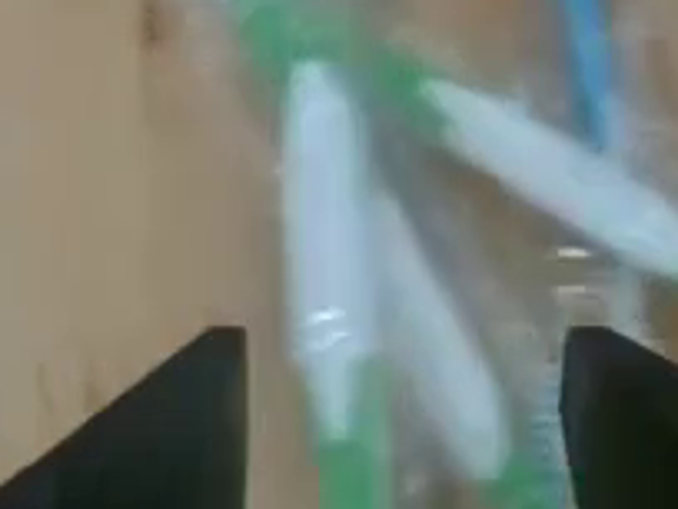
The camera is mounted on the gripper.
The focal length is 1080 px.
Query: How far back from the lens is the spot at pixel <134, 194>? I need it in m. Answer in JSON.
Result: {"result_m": 0.223}
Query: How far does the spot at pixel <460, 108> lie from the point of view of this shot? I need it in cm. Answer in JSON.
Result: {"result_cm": 19.0}
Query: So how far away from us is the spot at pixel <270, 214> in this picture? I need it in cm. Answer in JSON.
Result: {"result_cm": 21.1}
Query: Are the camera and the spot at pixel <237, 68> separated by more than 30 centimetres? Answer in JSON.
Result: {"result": false}
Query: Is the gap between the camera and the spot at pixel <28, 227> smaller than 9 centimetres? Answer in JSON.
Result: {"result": false}
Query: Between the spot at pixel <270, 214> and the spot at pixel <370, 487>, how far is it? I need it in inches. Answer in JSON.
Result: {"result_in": 2.5}
